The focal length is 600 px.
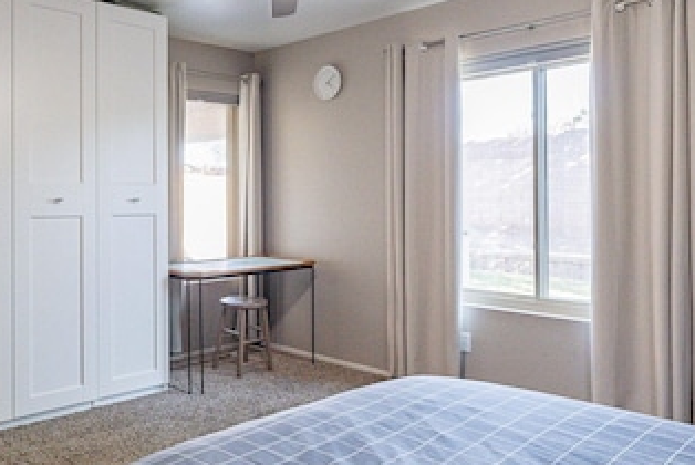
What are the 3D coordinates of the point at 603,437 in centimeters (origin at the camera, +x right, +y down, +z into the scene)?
(63, 53, 175)

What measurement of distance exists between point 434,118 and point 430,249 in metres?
0.85

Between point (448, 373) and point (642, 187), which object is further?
point (448, 373)

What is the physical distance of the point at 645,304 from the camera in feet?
11.0

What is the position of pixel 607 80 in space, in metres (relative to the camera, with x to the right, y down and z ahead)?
(1.28, -0.79, 3.44)

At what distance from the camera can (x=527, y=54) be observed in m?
3.81

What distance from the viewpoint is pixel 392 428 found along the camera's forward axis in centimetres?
168

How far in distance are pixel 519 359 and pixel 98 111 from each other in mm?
2912

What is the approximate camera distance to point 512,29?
3799mm

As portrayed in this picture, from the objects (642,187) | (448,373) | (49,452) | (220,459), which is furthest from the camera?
(448,373)

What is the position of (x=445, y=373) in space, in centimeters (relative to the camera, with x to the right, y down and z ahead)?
(57, 88, 403)

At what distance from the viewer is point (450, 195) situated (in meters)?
3.98

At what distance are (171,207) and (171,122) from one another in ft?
2.10

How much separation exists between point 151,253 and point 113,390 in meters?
0.88

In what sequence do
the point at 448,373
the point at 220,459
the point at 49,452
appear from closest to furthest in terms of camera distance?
the point at 220,459, the point at 49,452, the point at 448,373

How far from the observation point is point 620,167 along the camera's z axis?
11.2 feet

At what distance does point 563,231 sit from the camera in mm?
3771

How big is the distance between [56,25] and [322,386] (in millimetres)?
2837

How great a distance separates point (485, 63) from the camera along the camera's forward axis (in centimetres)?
396

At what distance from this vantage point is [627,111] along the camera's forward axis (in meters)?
3.40

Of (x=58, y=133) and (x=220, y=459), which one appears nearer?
(x=220, y=459)

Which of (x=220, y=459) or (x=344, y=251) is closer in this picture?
(x=220, y=459)

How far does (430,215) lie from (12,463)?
2.85 meters
